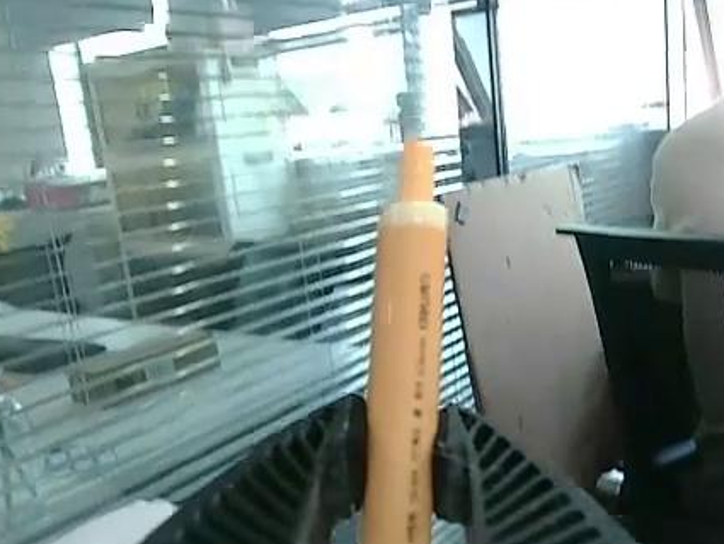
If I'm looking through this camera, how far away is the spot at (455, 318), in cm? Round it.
115cm
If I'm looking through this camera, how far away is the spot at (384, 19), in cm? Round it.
116cm
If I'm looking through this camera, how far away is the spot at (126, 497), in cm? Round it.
85cm
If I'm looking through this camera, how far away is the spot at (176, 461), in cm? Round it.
90cm
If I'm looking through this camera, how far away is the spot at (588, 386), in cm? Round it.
133cm
